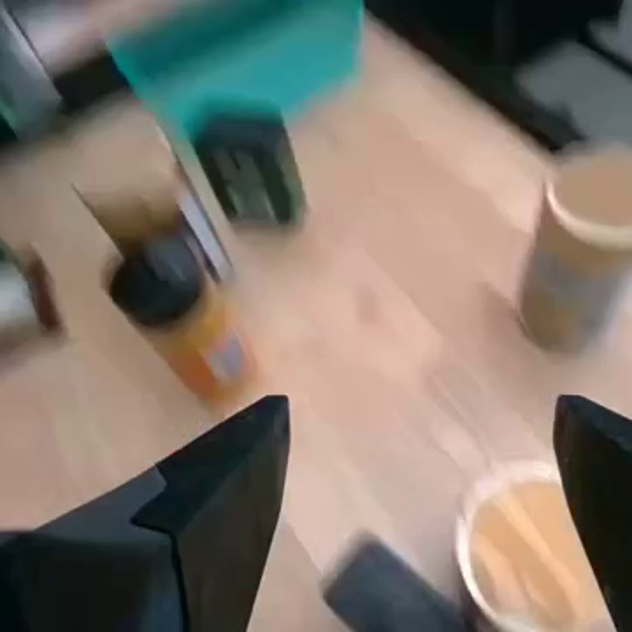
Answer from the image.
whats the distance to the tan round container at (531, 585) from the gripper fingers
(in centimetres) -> About 11.1 centimetres.
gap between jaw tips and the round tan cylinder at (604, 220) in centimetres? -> About 19.0 centimetres.
